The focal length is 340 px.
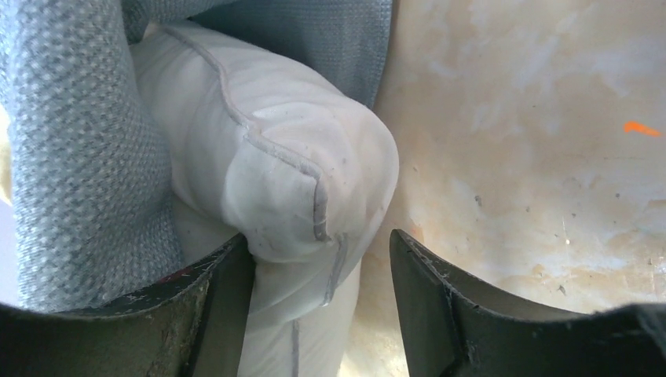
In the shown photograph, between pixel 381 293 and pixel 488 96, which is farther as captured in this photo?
pixel 381 293

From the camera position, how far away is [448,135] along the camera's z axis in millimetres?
186

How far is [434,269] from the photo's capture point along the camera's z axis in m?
0.098

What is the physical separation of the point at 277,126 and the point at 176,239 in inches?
2.56

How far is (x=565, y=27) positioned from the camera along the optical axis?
0.426ft

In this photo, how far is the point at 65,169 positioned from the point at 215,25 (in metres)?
0.115

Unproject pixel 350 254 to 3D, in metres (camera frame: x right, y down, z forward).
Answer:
(0.007, 0.026, 0.138)

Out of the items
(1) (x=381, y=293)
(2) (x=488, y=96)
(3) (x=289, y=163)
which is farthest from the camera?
(1) (x=381, y=293)

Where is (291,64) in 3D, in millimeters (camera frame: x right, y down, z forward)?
(-19, -57, 153)

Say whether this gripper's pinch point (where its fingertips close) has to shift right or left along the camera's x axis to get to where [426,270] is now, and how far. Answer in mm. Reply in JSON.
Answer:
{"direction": "right", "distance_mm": 31}

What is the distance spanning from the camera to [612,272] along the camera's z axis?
0.462 ft

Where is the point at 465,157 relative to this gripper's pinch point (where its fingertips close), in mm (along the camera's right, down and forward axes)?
(75, -38, 33)

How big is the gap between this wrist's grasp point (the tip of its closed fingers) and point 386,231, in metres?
0.113

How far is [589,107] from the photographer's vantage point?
0.131 meters

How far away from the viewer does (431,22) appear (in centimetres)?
17.5

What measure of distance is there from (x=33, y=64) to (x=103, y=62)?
0.016 metres

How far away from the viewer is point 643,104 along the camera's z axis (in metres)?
0.118

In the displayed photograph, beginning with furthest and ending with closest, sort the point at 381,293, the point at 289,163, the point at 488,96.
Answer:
the point at 381,293, the point at 488,96, the point at 289,163

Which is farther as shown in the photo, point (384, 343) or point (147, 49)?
point (384, 343)

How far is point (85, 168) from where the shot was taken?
0.323 ft

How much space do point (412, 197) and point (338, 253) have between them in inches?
4.17

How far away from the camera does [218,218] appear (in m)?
0.134

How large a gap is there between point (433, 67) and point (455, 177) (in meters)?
0.061

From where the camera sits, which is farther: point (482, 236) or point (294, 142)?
point (482, 236)

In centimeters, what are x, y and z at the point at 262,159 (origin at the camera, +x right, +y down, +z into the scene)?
(-2.4, -1.1, 11.5)

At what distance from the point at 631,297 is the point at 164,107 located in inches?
8.12

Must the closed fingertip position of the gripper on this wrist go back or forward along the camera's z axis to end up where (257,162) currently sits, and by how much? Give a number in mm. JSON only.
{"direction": "back", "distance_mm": 34}
